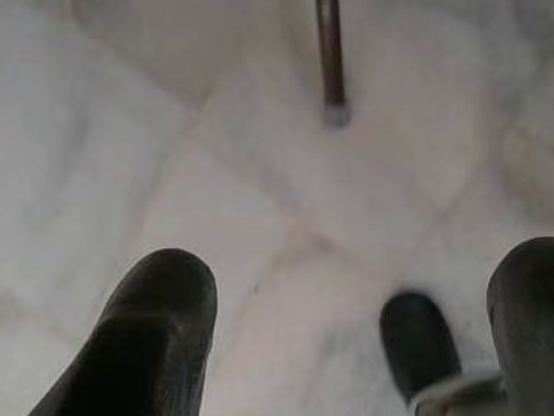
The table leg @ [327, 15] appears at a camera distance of 54.4 cm.
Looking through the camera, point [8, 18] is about 67.8 cm away.
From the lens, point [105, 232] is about 64.9 cm away.
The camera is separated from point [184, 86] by 64.5 cm.
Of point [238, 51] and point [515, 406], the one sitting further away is point [238, 51].
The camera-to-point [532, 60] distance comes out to 60.1 cm.
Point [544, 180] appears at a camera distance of 59.2 cm.
